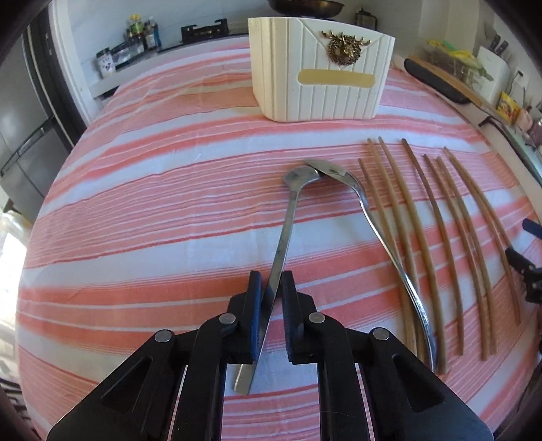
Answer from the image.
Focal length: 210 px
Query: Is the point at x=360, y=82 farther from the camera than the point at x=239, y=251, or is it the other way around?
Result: The point at x=360, y=82 is the farther one.
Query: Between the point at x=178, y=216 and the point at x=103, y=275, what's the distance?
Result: I'd say 8.3 cm.
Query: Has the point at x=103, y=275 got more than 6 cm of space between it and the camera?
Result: yes
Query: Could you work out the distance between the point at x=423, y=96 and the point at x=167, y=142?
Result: Roughly 51.9 cm in a straight line.
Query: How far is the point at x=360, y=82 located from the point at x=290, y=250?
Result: Around 20.5 cm, point to point.
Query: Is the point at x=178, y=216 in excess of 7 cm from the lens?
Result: yes
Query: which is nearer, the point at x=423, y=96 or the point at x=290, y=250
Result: That's the point at x=290, y=250.
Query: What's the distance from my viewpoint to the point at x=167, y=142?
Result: It's about 20.8 cm away.
